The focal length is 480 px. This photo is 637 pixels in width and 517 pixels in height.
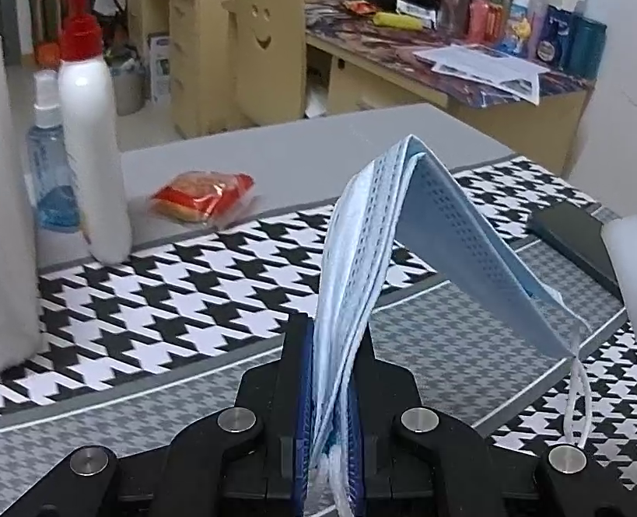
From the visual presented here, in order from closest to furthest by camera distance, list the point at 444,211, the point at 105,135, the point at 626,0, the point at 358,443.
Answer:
the point at 358,443
the point at 444,211
the point at 105,135
the point at 626,0

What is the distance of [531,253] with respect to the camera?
0.387m

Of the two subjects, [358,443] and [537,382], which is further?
[537,382]

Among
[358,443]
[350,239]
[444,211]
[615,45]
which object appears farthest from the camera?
[615,45]

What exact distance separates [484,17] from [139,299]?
107.9 centimetres

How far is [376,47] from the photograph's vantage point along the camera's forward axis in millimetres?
905

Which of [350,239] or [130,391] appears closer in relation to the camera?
[350,239]

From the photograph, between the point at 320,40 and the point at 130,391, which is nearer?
the point at 130,391

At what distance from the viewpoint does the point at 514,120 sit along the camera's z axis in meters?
0.840

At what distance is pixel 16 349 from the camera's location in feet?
0.766

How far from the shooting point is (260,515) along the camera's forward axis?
72mm

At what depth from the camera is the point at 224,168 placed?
0.454 metres

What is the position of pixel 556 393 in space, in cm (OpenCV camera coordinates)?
(15.0, 9.0, 27.1)

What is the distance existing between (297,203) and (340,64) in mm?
655

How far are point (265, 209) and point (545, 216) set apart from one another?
0.841 feet

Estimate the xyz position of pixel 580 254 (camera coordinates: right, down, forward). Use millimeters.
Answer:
(225, 2, 369)

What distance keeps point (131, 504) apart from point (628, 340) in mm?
358

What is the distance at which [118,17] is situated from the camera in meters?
2.511

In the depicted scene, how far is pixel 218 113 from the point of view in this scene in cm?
182.6

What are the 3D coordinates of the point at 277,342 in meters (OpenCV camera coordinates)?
(-0.025, 0.052, 0.293)

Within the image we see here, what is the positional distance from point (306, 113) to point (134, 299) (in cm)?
89.4

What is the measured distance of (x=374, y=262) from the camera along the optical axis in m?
0.106

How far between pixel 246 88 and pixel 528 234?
42.35 inches
